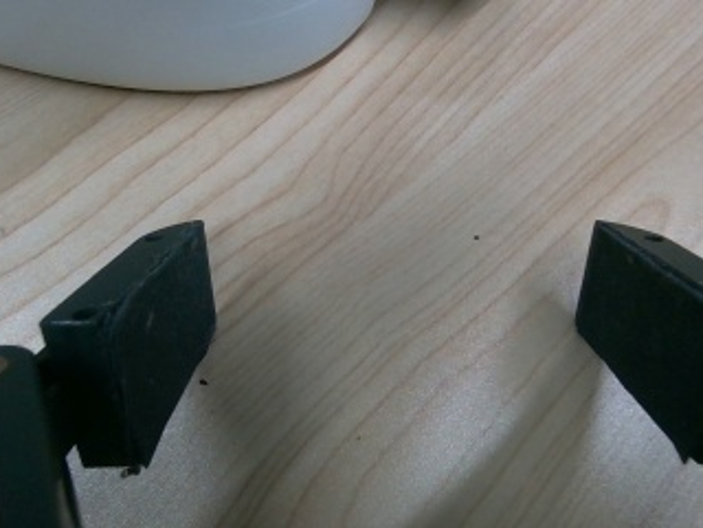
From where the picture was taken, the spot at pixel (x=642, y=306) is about 7.4 cm away.
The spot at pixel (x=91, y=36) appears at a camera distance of 11.5 cm.
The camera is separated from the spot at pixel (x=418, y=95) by 12.8 cm.
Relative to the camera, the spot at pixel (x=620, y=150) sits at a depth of 12.0 cm.
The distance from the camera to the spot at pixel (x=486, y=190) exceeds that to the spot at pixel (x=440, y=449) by 2.4 cm.
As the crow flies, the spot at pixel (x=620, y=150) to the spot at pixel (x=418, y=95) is 5.4 cm.
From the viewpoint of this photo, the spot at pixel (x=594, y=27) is 13.8 cm away.
